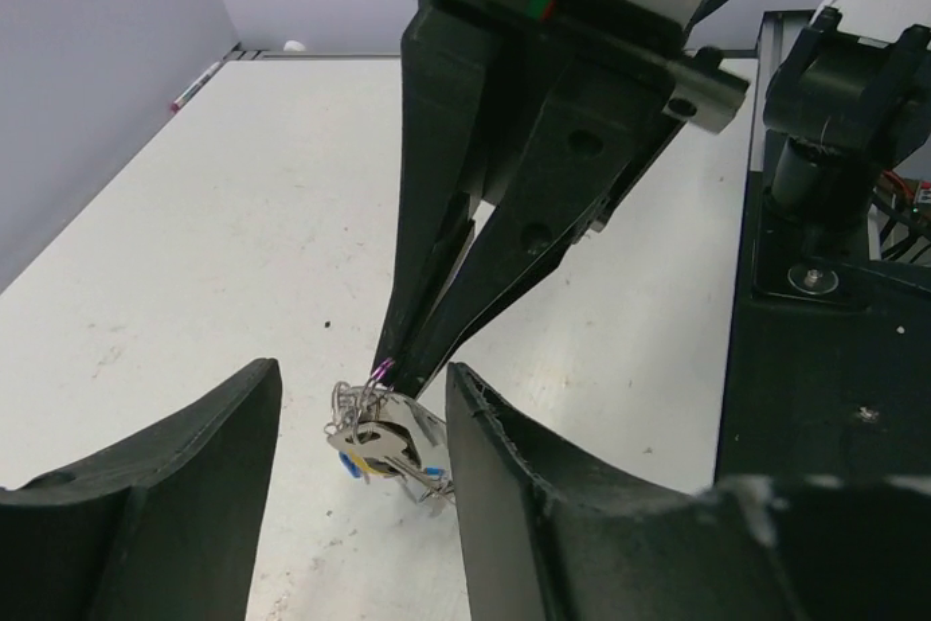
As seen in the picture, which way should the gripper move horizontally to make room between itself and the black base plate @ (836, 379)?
left
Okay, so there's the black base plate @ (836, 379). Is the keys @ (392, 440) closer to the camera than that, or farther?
closer
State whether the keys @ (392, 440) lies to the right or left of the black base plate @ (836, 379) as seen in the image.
left
